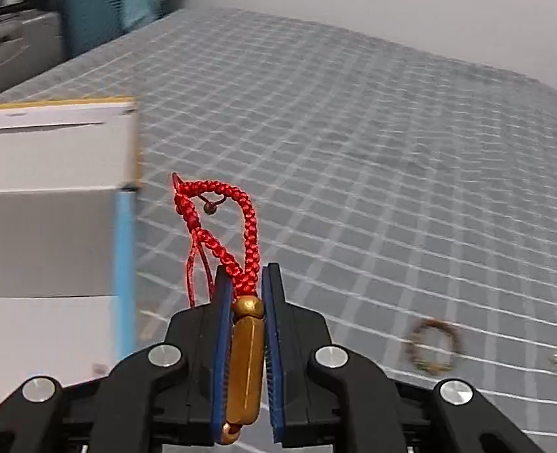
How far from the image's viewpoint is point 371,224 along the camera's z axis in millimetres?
494

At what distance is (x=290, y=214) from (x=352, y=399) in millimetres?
426

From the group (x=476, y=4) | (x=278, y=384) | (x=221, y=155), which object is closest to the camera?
(x=278, y=384)

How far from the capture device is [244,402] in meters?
0.101

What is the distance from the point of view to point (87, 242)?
30.0 cm

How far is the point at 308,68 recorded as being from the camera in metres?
0.912

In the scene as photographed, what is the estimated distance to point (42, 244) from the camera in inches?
11.39

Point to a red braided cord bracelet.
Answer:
(225, 225)

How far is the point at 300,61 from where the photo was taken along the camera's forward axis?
931mm

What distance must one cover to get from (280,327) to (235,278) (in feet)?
0.101

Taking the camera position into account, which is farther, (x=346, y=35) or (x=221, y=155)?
(x=346, y=35)

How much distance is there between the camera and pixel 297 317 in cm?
9.3

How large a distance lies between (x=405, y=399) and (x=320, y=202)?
1.486 feet

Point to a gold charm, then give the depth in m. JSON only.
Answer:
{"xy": [246, 359], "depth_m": 0.104}

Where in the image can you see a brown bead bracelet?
[434,346]

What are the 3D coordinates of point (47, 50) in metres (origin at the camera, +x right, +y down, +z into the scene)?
(-0.585, -0.433, 0.826)

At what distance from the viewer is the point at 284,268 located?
0.414 meters

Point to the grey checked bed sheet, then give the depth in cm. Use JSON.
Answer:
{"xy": [437, 179], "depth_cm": 61.1}

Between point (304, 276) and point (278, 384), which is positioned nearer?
point (278, 384)

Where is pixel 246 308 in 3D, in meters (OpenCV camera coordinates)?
(-0.008, 0.022, 0.106)

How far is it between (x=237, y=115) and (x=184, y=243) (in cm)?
36.3
